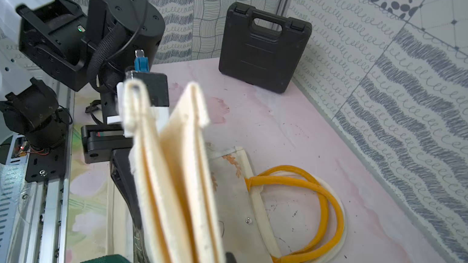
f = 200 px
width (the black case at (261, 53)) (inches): 9
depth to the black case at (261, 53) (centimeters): 60
